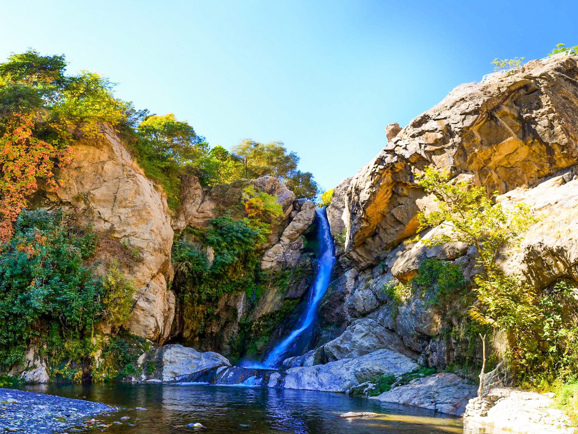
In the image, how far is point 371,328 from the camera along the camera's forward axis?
64.2 feet

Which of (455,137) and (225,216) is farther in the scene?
(225,216)

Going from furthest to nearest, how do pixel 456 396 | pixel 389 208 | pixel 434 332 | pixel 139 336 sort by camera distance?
pixel 389 208, pixel 139 336, pixel 434 332, pixel 456 396

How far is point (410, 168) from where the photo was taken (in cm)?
2203

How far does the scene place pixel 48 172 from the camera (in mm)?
20223

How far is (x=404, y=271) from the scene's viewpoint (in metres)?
19.5

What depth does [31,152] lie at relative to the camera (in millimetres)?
19648

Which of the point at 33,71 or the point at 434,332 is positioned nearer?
the point at 434,332

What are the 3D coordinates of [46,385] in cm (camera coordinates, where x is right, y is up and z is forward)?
(-870, -606, 1516)

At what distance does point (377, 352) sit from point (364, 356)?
0.64m

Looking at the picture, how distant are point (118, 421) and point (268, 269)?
17.8 metres

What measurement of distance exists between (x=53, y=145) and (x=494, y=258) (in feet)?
67.4

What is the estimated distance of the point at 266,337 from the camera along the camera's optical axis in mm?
25150

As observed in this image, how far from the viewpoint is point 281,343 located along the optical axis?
2439 centimetres

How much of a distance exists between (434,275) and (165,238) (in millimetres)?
14182

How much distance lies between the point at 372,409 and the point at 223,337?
14.5 metres

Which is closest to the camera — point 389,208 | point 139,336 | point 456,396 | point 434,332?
point 456,396

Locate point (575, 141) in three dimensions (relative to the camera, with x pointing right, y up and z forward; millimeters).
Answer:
(12844, 3396, 18769)

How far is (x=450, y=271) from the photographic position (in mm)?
16206

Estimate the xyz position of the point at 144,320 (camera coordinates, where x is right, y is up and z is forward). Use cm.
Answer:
(-685, -493, 2002)

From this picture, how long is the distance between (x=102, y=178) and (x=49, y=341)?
28.4 feet

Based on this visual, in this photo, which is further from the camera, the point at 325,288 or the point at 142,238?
the point at 325,288

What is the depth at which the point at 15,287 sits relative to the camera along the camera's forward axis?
1653 centimetres
